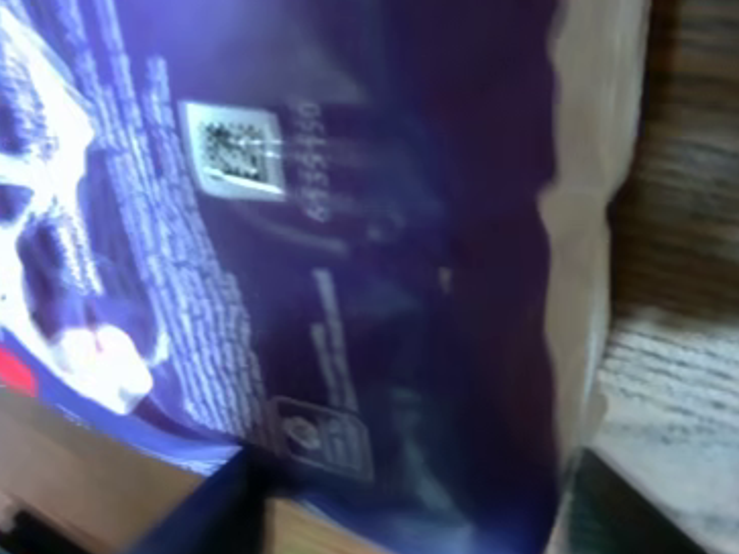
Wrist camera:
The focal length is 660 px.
### Is the purple packet positioned to the left or right of the gripper in this frame?
Options: right | left
left

### Which one, up or down in the camera frame, makes the tool point straight at the purple packet?
Options: up | down
up

